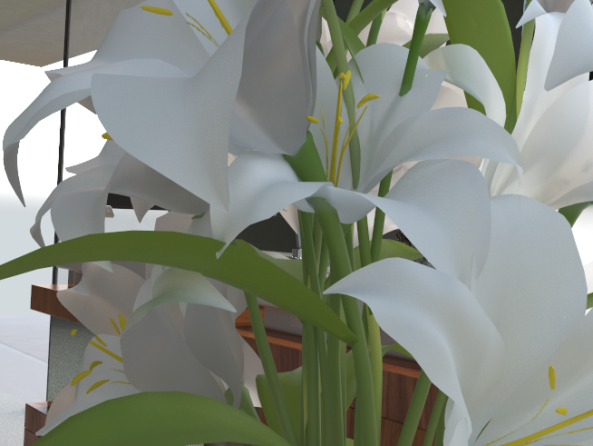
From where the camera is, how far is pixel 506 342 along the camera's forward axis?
1.17 ft

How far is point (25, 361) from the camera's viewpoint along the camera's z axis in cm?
525

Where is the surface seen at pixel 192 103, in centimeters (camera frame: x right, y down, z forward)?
(-3, -4, 25)

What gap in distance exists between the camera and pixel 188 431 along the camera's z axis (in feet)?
1.08

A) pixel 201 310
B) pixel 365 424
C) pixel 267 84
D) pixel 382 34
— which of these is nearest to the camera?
pixel 267 84

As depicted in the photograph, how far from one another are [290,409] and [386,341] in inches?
40.0

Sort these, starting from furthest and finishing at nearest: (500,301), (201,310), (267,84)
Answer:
(201,310) > (500,301) > (267,84)

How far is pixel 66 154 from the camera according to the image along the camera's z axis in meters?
6.32

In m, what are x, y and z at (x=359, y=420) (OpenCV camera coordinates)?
(0.03, 0.11, 0.43)

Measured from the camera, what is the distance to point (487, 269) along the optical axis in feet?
1.10

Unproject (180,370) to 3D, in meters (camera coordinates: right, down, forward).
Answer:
(-0.06, 0.08, 0.41)

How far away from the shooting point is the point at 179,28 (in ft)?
1.30

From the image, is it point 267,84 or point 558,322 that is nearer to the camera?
point 267,84

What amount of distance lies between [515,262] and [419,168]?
2.4 inches

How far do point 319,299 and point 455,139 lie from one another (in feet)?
0.32

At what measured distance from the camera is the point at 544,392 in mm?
351

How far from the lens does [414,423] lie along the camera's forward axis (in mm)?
416

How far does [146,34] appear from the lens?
401 millimetres

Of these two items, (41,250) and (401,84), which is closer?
(41,250)

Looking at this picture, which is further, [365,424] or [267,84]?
[365,424]

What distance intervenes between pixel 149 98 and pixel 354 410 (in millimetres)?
1257

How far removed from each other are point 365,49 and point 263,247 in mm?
2088

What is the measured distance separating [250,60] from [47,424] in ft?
0.96
